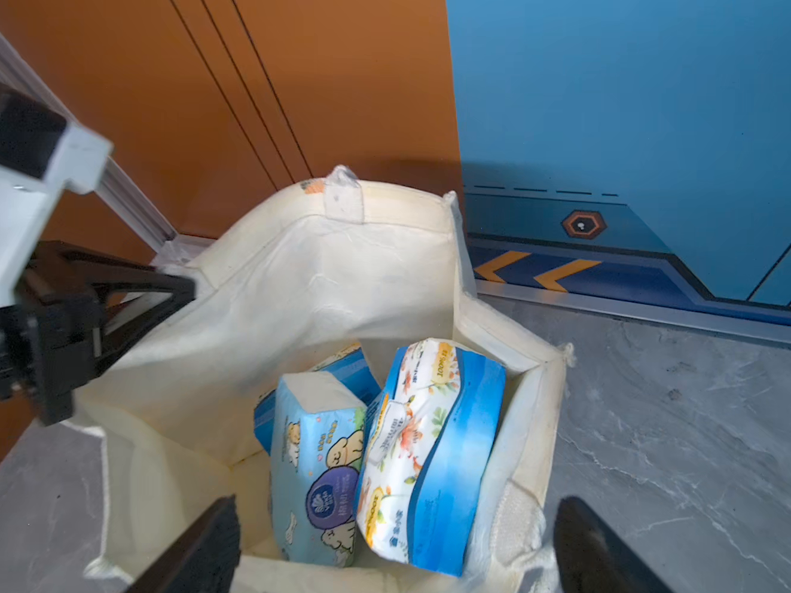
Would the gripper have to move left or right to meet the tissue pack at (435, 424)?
Right
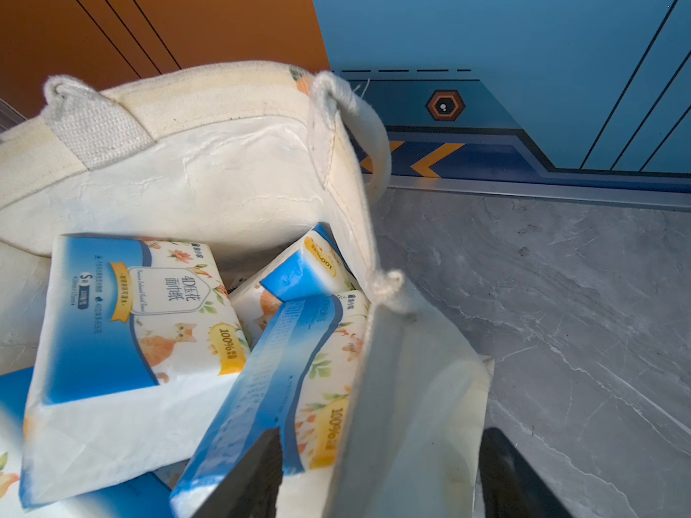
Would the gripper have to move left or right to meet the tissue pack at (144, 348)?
Left
